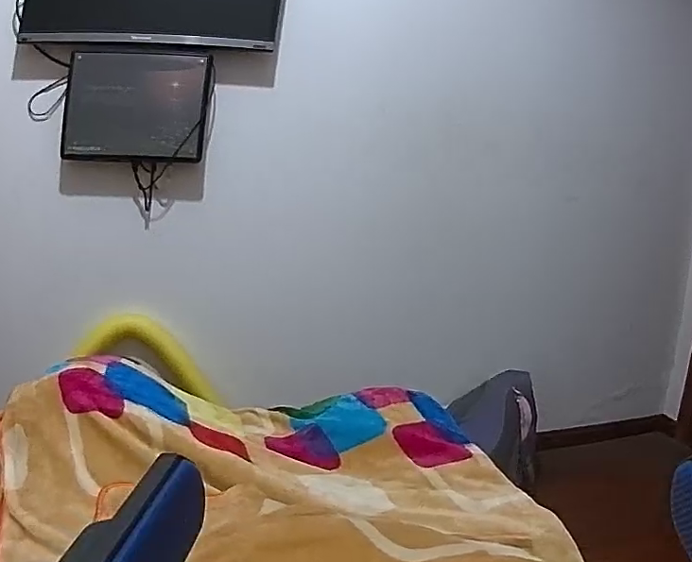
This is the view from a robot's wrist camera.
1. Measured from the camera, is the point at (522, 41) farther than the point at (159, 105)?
yes
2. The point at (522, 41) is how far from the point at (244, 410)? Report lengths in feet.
5 feet
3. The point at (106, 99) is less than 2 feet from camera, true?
no
